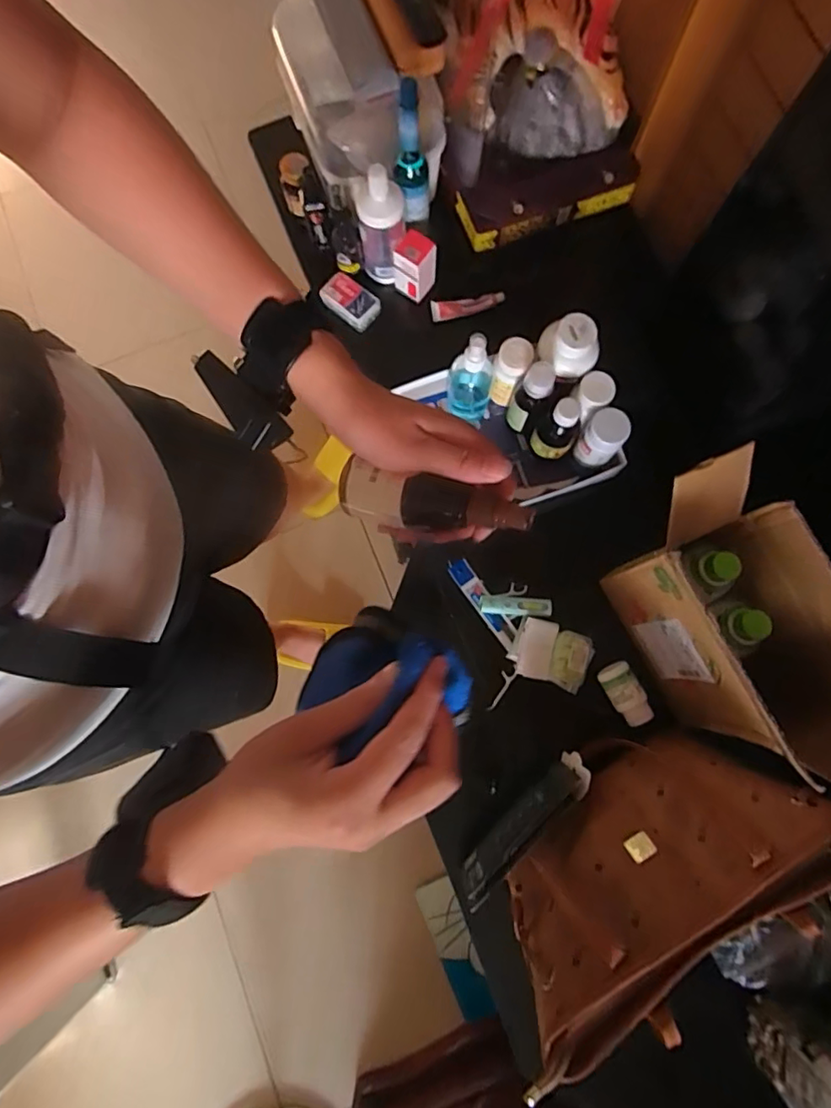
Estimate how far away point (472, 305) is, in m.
0.788
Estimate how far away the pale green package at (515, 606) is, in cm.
71.0
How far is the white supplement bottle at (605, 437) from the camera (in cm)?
69.5
